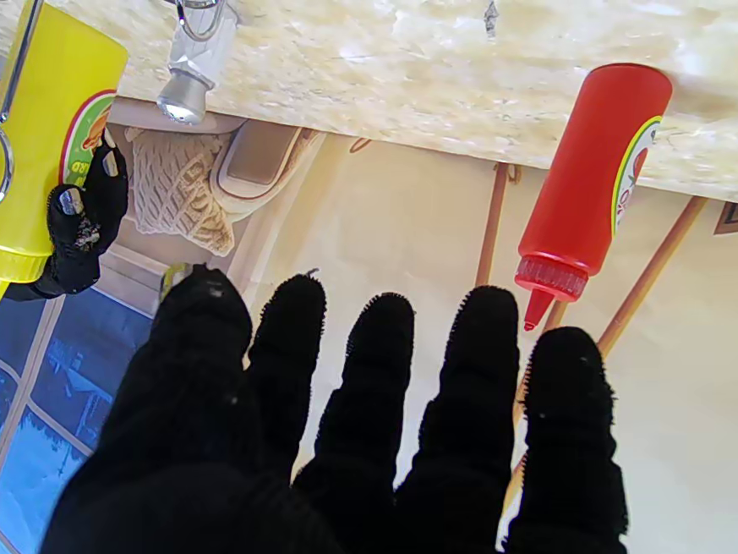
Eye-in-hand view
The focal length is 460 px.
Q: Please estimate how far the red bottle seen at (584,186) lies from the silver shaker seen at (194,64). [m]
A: 0.276
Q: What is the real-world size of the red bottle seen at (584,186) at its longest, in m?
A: 0.158
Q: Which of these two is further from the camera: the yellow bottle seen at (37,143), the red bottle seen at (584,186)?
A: red bottle
